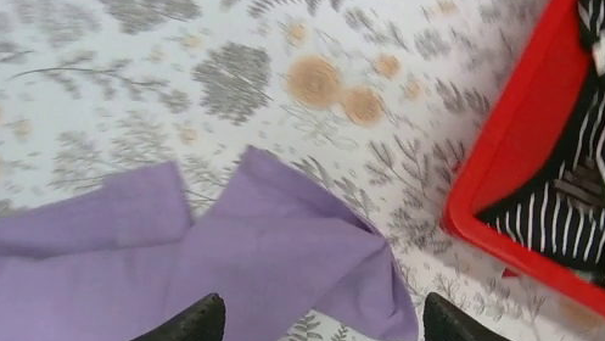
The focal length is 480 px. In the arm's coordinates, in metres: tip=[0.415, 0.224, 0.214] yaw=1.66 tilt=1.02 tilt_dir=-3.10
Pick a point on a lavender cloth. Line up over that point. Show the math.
Lavender cloth: at (46, 286)
Where the gripper would land: (305, 309)
Error right in the picture ≈ -0.166 m
Error up in the picture ≈ 0.014 m
Picture right, in the arm's axes = (cos(yaw), sin(yaw)) = (cos(1.66), sin(1.66)) = (-0.089, 0.996)
Picture up, in the arm's axes = (-sin(yaw), cos(yaw)) = (-0.996, -0.089)
Move = error right × picture right + error up × picture up = -0.166 × (-0.089, 0.996) + 0.014 × (-0.996, -0.089) = (0.001, -0.167) m
Goal = tip + move = (0.415, 0.224) + (0.001, -0.167) = (0.416, 0.057) m
Distance to move = √(0.001² + (-0.167)²) = 0.167 m
Lined up before the move (within 0.02 m)? 0.167 ≥ 0.02, so no
